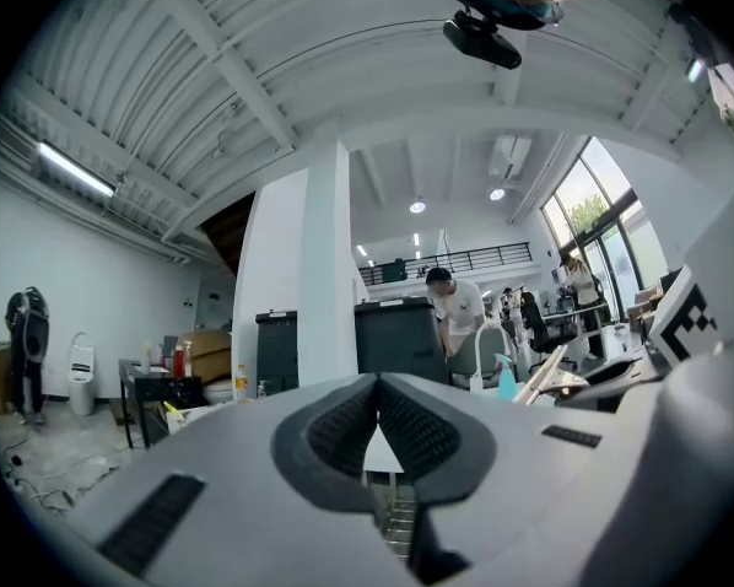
Q: Who's closer to the camera, the spot at (393, 217) or the spot at (464, 174)? Answer in a sentence.
A: The spot at (464, 174) is nearer.
Q: How far is the spot at (489, 232) to the spot at (464, 174)? A rough figure will do. Tell me briefly.
A: Looks like 7 ft.
Q: Where along the depth axis is the spot at (235, 263), counting from the camera? A rough figure will do. Tell me briefly.
A: About 8 ft.
Q: Give the depth of the spot at (509, 249) relative to the camera. A rough figure will do. Tell me briefly.
A: Somewhere near 18 ft.
Q: What's the distance to the spot at (406, 359) from the camera position? A rough figure will do. Tell me briefly.
A: Looks like 3 ft.
